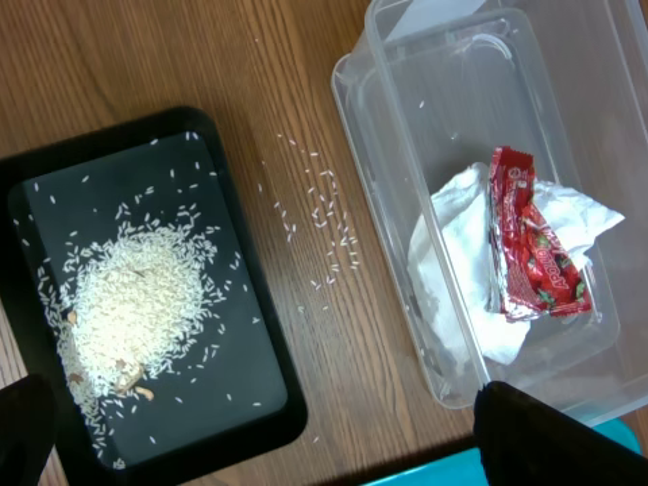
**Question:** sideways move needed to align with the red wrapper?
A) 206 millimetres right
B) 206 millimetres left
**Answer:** A)

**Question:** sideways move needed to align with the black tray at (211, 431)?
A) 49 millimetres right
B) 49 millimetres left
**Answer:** B)

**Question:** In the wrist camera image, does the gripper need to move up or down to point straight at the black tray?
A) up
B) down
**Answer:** B)

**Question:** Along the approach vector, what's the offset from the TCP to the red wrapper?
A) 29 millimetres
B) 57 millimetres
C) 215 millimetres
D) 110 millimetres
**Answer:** C)

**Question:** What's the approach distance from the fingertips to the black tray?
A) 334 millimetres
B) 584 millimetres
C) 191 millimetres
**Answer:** C)

